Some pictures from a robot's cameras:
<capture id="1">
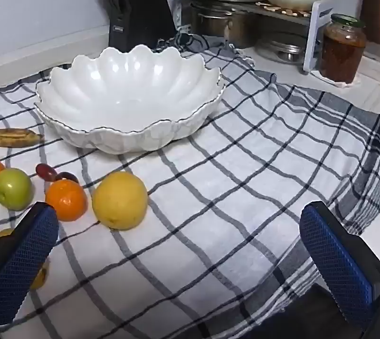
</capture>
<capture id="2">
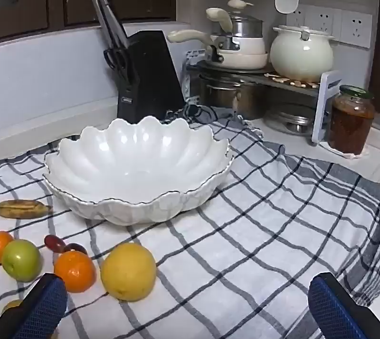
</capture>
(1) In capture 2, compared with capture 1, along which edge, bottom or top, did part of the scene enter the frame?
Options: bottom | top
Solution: top
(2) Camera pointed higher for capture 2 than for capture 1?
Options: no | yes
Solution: yes
